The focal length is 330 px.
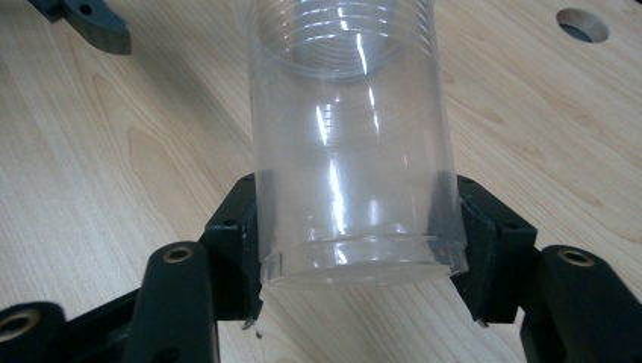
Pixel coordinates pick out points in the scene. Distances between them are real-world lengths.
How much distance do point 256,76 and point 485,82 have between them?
24.4 cm

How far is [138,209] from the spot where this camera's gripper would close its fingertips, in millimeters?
143

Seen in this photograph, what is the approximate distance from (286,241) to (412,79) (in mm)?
47

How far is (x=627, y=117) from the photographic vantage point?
26.3 cm

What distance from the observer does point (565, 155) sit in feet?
0.79

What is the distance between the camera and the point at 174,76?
0.797 ft

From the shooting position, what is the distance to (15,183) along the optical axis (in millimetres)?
195

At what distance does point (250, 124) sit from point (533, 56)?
253 millimetres

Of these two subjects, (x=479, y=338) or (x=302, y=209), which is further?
(x=479, y=338)

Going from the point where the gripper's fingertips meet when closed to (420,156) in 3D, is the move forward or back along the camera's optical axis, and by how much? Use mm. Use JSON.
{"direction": "back", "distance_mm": 39}

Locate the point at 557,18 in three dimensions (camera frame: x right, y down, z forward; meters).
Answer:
(0.234, -0.160, 0.322)

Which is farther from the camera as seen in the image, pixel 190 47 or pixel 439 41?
pixel 439 41

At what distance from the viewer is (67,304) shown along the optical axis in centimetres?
16.9

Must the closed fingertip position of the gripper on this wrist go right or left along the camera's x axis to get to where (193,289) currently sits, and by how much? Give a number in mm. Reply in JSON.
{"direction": "left", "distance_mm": 31}

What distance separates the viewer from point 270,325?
173mm

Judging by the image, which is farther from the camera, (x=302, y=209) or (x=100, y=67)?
(x=100, y=67)

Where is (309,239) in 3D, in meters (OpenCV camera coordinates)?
(-0.002, 0.012, 0.068)

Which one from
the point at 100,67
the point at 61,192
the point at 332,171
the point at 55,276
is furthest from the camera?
the point at 100,67

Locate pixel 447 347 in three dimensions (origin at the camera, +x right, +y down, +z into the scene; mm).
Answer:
(68, 89, 175)

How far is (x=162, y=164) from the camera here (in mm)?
209

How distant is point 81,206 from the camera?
19.2 cm

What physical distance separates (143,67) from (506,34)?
1.022 feet

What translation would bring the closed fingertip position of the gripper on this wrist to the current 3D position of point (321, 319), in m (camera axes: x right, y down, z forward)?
(-0.008, 0.068, 0.064)

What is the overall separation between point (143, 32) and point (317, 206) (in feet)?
0.88

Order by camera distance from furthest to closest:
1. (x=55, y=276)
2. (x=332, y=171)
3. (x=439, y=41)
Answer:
(x=439, y=41)
(x=55, y=276)
(x=332, y=171)

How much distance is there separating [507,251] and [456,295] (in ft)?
0.44

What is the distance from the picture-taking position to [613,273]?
0.06 metres
